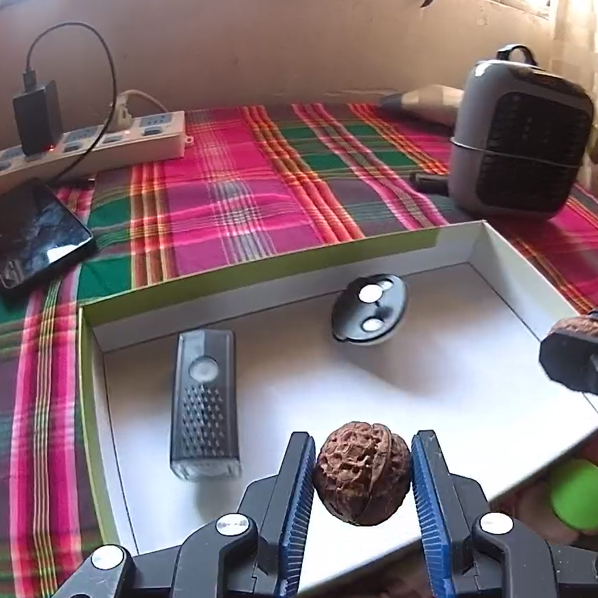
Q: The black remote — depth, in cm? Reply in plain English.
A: About 15.7 centimeters from the camera.
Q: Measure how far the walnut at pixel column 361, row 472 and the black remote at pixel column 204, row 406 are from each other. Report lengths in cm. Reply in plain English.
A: It comes to 8.0 centimeters.
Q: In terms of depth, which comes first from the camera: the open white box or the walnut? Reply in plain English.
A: The walnut is closer.
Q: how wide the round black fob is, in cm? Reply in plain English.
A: Roughly 3.8 centimeters.
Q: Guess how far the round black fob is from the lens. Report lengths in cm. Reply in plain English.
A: Close to 21.2 centimeters.
